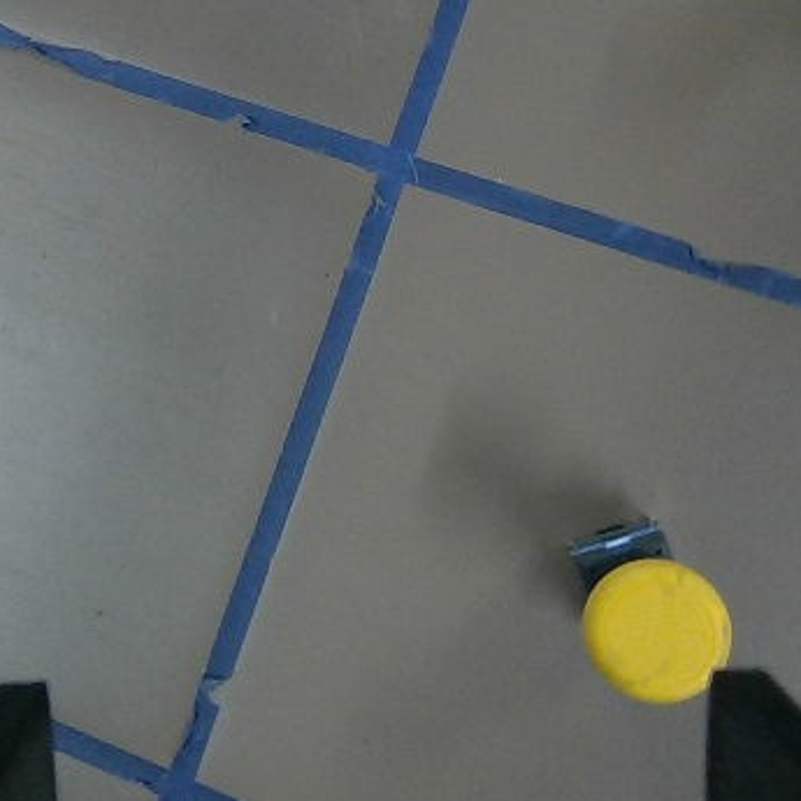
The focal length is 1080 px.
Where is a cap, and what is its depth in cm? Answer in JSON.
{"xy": [655, 623], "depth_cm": 29.2}
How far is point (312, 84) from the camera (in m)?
0.392
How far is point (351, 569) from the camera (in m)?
0.383
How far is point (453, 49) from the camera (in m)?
0.383
